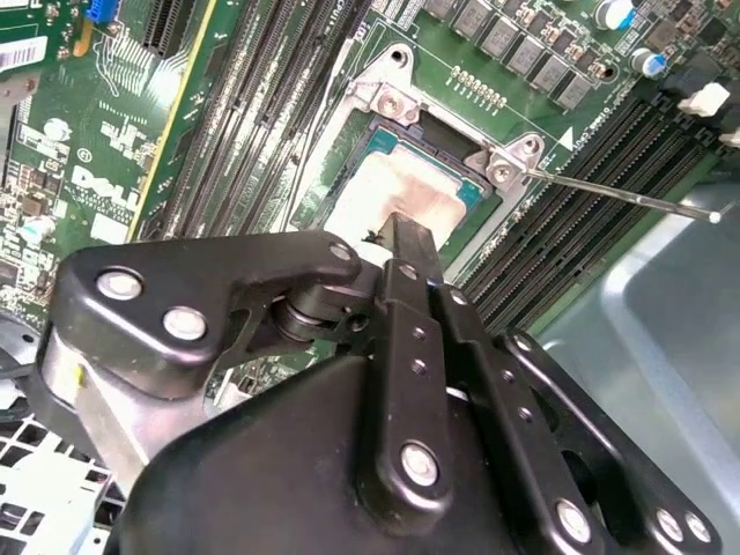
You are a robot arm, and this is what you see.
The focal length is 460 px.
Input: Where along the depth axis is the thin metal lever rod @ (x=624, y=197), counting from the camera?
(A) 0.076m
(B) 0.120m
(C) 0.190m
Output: B
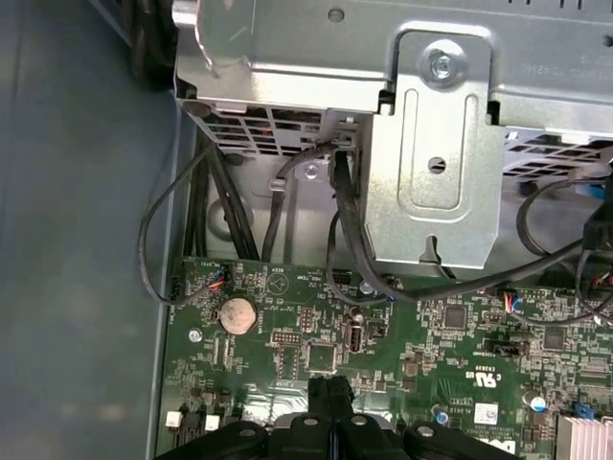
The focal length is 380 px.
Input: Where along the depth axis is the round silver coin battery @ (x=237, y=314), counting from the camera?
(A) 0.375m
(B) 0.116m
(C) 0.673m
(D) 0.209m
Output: D
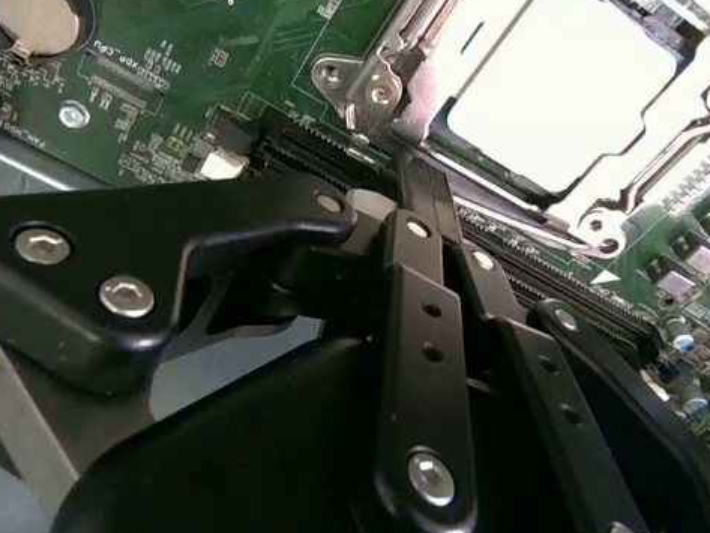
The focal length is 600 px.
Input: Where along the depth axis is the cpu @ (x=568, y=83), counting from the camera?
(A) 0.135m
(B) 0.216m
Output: A
